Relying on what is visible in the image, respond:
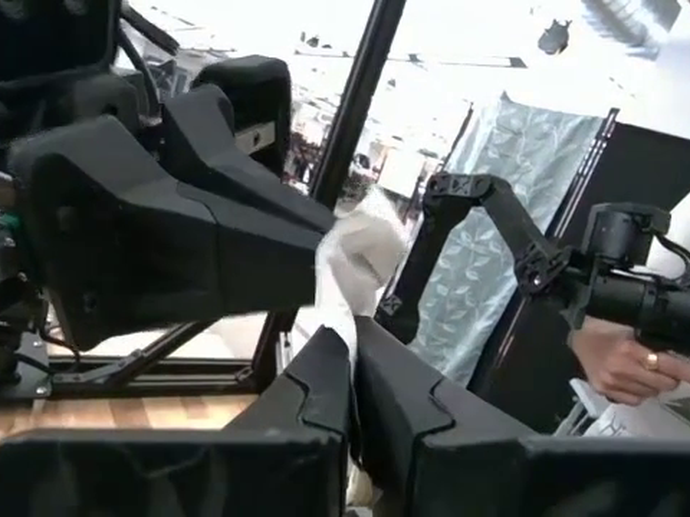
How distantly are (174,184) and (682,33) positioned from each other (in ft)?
13.850

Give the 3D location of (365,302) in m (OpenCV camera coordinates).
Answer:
(0.004, 0.010, 0.107)

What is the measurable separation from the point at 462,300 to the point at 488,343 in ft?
0.808

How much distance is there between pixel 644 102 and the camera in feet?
11.319

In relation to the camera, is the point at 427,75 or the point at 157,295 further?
the point at 427,75

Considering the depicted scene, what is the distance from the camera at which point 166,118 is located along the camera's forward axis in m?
0.131

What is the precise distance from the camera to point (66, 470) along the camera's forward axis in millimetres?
33

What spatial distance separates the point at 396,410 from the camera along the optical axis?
68mm

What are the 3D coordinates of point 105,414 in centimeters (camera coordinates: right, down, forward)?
(-29.6, 19.3, 54.8)

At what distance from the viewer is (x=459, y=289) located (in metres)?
2.456

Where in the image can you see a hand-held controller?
(649, 323)

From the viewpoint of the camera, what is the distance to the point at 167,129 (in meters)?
0.132

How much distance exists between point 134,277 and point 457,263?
7.954 ft

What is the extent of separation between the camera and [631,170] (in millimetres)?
1806

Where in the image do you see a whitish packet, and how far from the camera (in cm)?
(350, 266), 10.6 cm

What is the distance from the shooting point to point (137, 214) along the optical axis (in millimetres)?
111

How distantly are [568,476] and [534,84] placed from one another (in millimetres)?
3896

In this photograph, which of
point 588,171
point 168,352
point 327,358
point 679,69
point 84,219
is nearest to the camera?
point 327,358

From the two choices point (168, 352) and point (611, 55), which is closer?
point (168, 352)
